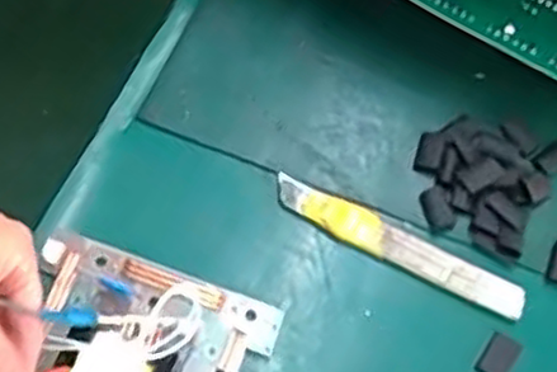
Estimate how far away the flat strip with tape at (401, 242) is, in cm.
49.1
